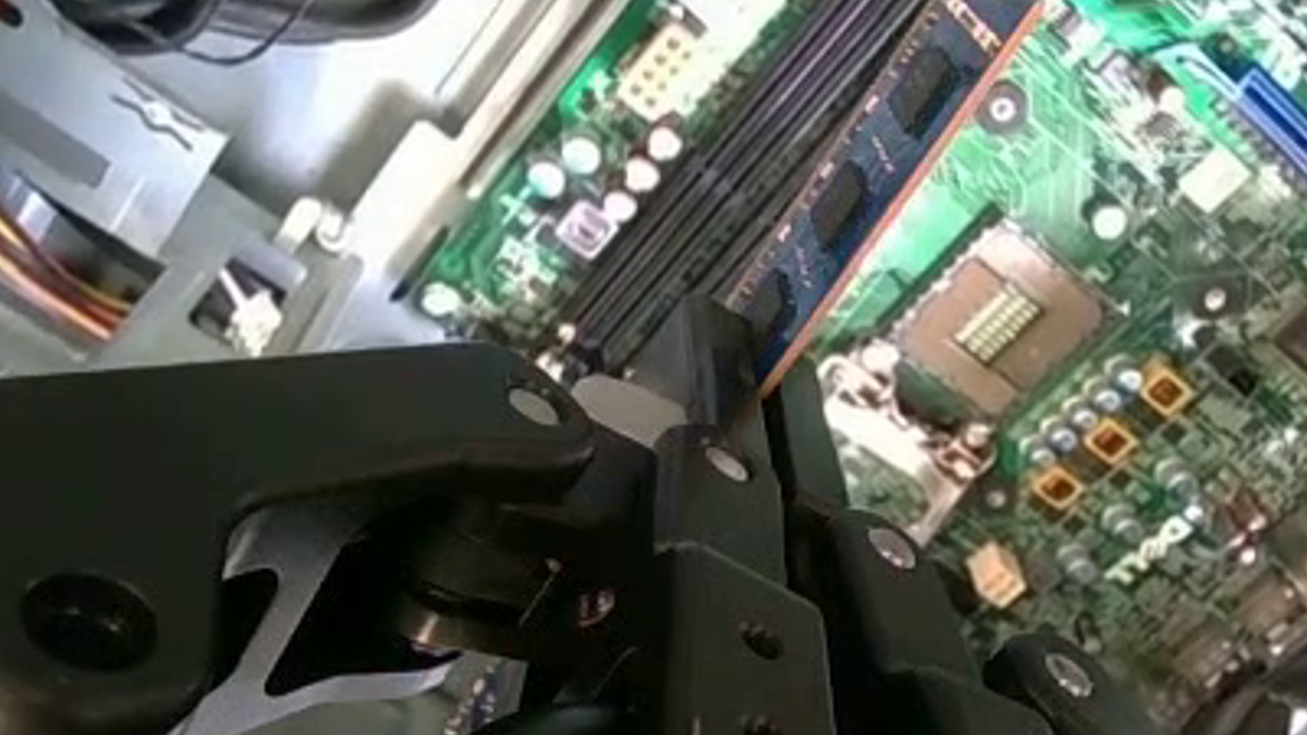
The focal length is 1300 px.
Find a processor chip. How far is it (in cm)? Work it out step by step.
Position in the image: (1001, 325)
Edge pixels: (949, 383), (1057, 261)
Apparent span = √((1057 - 949)² + (383 - 261)²) = 163 px
True span ≈ 4.0 cm
Distance = focal length · true span / apparent span = 1300 · 4.0 / 163 = 31.9 cm
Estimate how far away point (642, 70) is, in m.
0.280
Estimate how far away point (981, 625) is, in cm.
36.9
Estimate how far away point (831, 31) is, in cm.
27.8
